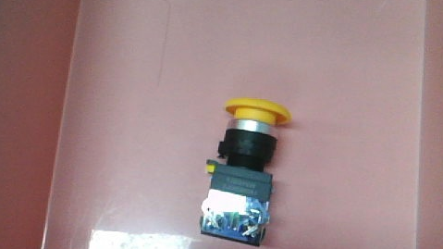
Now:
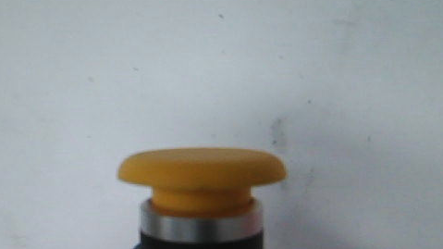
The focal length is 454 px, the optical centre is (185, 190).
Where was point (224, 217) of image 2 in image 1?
moved
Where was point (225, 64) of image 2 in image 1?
out of view
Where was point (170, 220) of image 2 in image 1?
moved
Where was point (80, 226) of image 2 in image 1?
out of view
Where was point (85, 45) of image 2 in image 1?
out of view
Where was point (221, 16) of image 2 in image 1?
out of view
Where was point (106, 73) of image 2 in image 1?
out of view
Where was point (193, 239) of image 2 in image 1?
moved
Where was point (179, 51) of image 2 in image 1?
out of view
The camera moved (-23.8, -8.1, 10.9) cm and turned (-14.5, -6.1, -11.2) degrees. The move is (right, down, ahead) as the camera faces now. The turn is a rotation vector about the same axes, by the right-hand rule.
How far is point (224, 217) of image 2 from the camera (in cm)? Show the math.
Match in image 1: it moved, so can't triangulate
Depth by eye ≈ 9.8 cm
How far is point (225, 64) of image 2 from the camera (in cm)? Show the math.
Match in image 1: out of view, so can't triangulate
Depth by eye ≈ 19.6 cm
